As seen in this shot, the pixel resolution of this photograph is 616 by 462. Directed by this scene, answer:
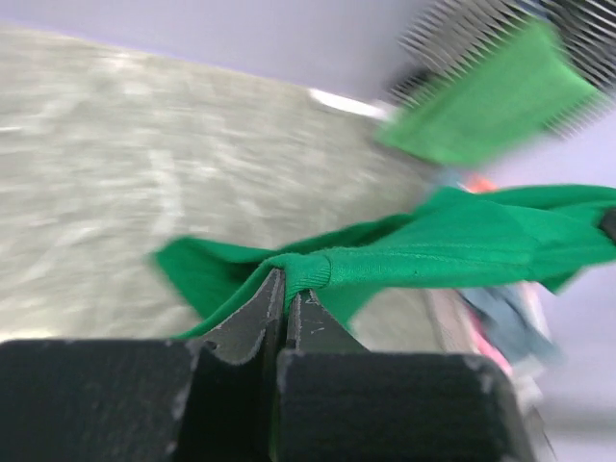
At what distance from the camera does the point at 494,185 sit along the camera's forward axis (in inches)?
32.35

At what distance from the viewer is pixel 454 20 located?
50.1cm

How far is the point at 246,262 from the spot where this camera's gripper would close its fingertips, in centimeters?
36.5

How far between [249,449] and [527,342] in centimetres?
72.3

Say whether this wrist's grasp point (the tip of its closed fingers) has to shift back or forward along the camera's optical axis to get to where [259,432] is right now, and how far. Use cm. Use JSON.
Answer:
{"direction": "back", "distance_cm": 8.3}

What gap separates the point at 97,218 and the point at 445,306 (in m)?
0.565

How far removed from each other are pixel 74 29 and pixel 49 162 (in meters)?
0.205

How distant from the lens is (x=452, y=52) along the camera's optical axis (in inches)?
20.80

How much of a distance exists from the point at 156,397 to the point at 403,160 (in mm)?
852

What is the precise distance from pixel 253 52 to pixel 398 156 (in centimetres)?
37.8

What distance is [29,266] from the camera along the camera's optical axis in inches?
15.84

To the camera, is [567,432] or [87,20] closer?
[87,20]

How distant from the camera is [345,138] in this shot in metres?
0.753

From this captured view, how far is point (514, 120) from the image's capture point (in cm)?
65.7

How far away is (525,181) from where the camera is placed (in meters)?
0.769

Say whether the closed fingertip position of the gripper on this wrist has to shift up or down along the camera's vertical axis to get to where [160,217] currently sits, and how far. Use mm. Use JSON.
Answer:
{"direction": "up", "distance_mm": 39}

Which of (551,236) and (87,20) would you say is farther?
(87,20)

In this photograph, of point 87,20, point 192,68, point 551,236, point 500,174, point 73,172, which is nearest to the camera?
point 551,236

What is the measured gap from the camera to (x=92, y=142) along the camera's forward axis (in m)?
0.484

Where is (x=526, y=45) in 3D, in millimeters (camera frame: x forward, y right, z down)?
(493, 291, -248)

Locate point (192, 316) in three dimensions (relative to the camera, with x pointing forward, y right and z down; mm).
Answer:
(476, -145, 105)

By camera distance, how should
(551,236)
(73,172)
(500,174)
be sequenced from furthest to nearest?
1. (500,174)
2. (73,172)
3. (551,236)

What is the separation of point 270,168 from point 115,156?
23.3 centimetres

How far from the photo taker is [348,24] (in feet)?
2.046

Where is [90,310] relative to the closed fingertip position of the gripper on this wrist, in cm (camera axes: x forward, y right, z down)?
(27.0, -23.6, 6.9)

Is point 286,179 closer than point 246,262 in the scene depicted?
No

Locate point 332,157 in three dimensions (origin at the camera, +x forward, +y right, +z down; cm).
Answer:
(71.5, 4.9, -14.4)
